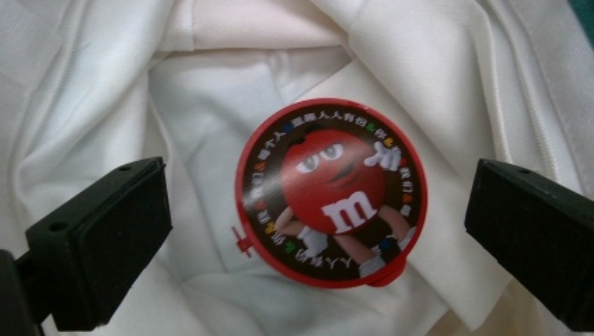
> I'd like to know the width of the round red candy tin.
6.3 cm
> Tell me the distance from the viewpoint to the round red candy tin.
9.8 cm
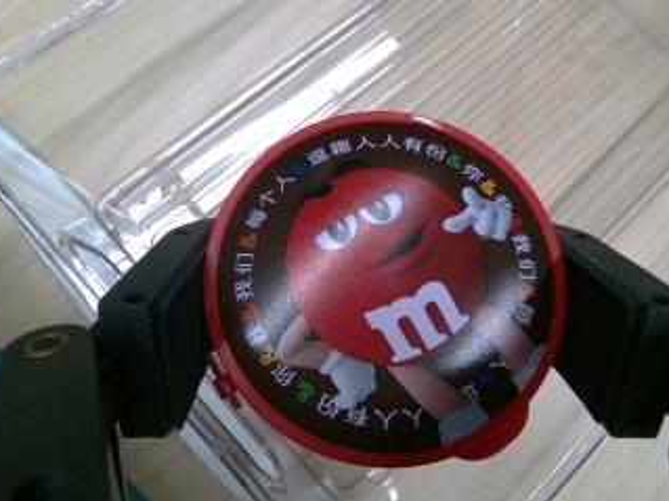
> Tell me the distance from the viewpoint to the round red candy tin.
6.8 cm
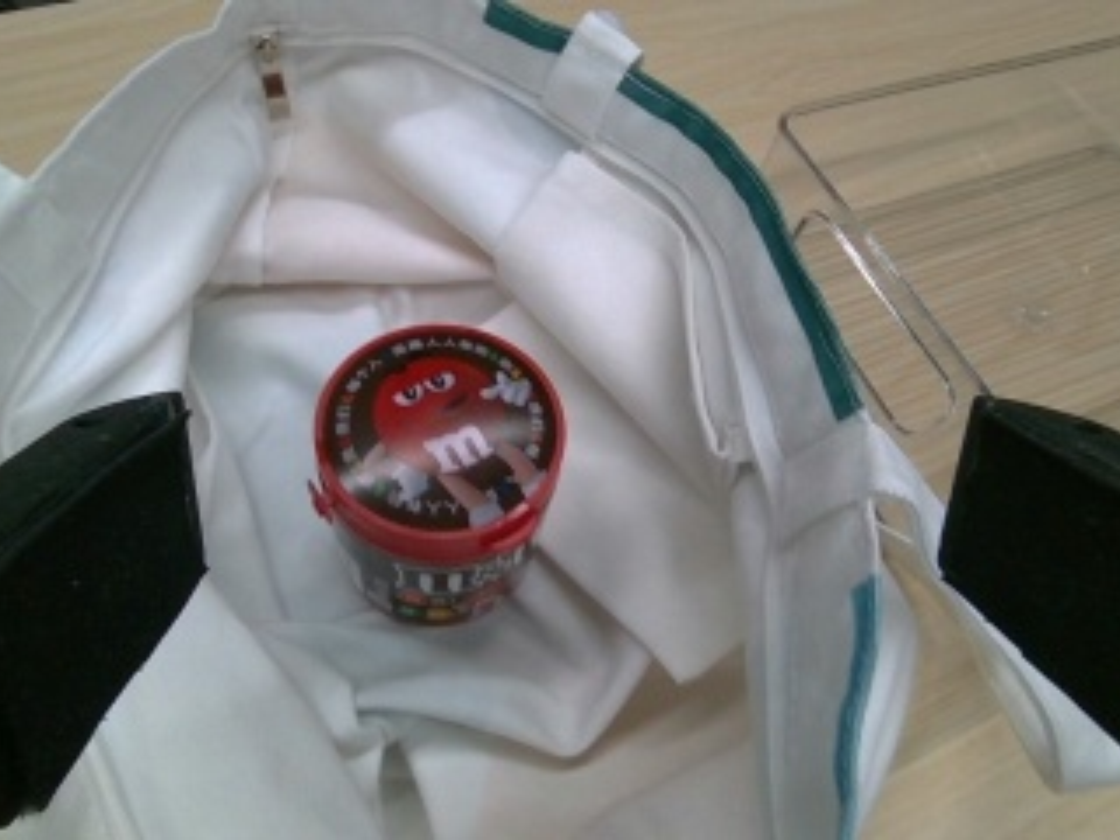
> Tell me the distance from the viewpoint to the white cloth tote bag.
28.0 cm
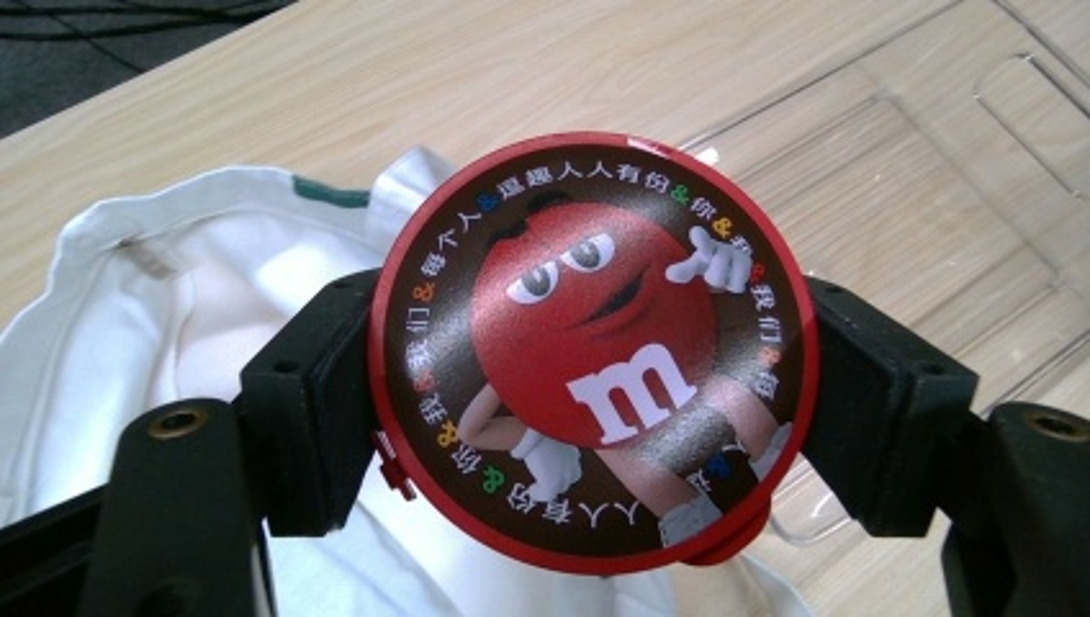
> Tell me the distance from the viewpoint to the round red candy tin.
6.8 cm
